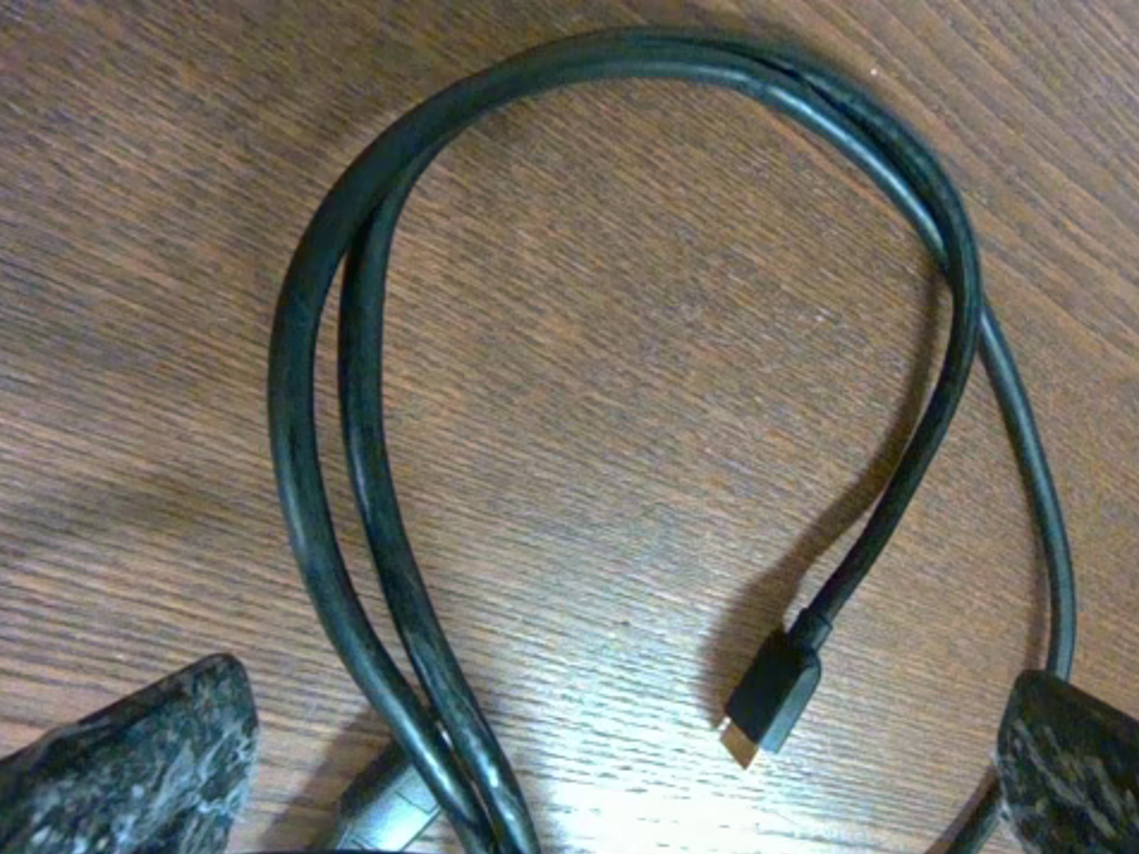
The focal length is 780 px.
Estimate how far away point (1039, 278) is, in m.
0.180
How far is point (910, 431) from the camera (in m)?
0.176
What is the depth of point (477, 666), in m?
0.149
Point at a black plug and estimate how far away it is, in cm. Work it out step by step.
Location: (776, 685)
Edge pixels: (734, 755), (820, 617)
Size in the image = sqrt((820 - 734)**2 + (755 - 617)**2) = 163 px
True size ~ 3.7 cm
Distance = focal length * true size / size in the image = 780 * 3.7 / 163 = 17.7 cm
